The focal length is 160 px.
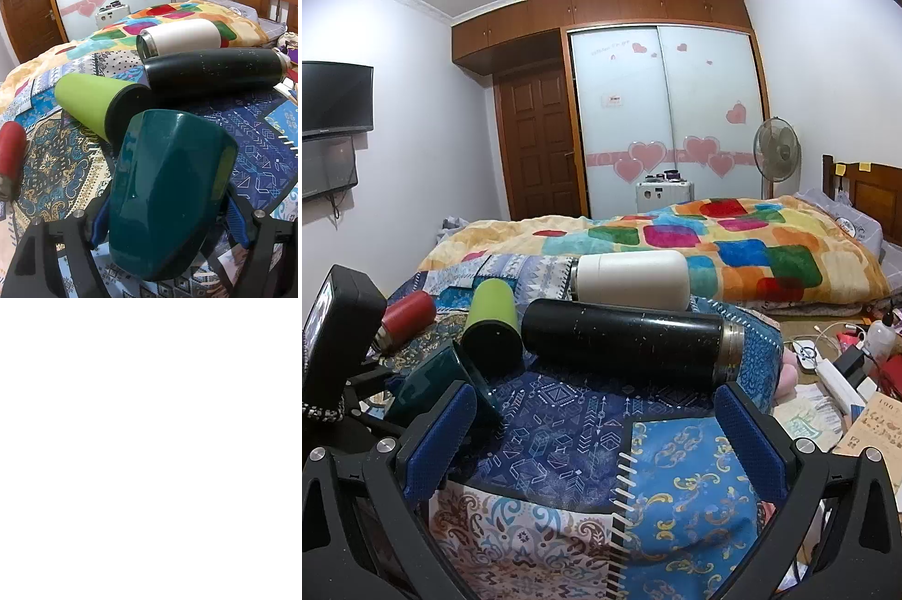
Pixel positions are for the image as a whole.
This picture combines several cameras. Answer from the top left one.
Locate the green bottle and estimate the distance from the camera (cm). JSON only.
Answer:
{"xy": [86, 102], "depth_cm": 14.6}

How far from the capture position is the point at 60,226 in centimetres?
6.9

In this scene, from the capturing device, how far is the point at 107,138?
5.39 inches

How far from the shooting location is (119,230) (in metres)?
0.071

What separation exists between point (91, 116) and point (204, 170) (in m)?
0.116

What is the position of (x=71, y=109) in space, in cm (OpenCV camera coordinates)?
(-9.5, -4.6, 17.4)

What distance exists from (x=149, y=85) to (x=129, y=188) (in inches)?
4.65

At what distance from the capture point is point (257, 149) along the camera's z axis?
13.4cm

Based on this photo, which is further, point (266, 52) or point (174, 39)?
point (174, 39)

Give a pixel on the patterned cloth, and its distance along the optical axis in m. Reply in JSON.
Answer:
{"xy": [260, 139], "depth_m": 0.140}

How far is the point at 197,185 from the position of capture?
0.064 metres

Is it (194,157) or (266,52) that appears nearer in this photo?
(194,157)

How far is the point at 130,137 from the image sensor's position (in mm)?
81

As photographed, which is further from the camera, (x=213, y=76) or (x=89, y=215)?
(x=213, y=76)

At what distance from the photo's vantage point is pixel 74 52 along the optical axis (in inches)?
17.19

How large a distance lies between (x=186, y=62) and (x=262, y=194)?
0.149 m

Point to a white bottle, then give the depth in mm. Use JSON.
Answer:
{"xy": [180, 37], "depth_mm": 193}

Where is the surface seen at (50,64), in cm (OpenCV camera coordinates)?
(-34.9, -27.5, 41.4)

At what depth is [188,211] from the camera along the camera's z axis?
6.4 centimetres

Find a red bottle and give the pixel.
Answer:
[6,159]

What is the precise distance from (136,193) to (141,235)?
2.0 cm

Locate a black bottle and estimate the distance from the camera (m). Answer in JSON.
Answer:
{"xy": [215, 68], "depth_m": 0.145}

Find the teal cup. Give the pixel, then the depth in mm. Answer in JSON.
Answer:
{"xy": [169, 193], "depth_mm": 64}
